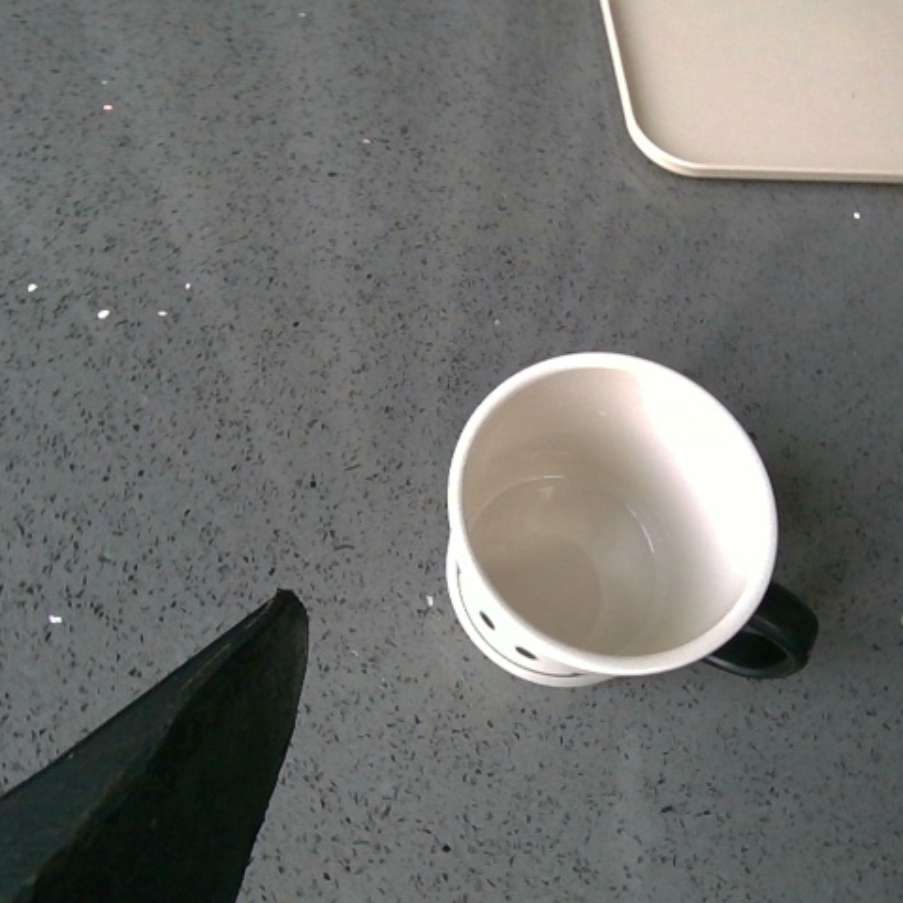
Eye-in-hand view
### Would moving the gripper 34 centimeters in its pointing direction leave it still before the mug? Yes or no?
No.

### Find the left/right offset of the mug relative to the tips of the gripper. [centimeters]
right: 1.9

